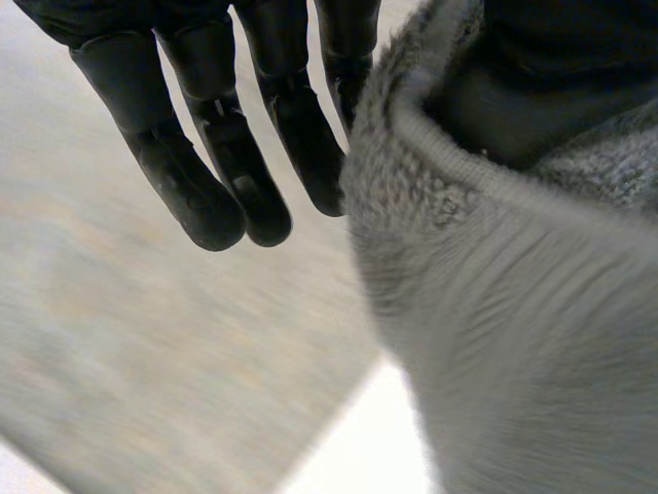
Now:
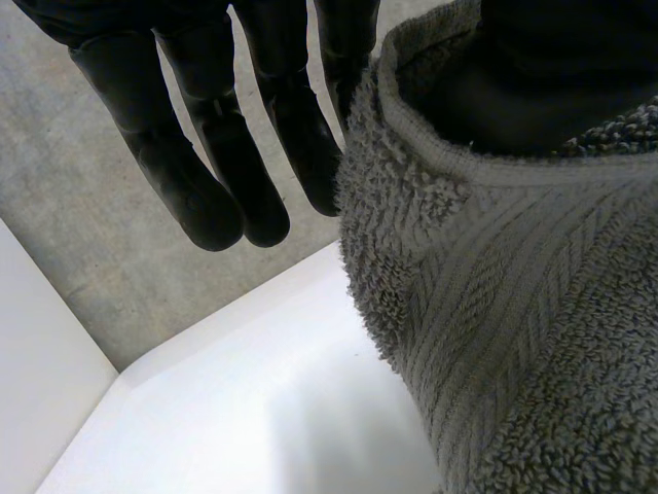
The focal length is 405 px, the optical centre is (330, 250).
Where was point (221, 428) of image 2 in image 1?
out of view
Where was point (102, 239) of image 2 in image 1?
[160, 457]
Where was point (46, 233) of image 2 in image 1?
[103, 472]
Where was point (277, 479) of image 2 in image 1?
out of view
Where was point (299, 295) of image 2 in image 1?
[386, 464]
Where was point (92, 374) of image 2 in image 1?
out of view
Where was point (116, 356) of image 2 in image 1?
out of view
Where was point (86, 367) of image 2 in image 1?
out of view
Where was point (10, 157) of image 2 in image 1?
[52, 408]
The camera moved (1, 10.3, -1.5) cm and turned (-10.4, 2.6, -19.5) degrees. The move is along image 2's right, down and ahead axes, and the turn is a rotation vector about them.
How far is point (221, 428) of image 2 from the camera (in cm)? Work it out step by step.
In image 1: out of view, so can't triangulate
Depth ~ 31.1 cm
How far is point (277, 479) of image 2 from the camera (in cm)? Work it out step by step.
In image 1: out of view, so can't triangulate
Depth ~ 23.1 cm
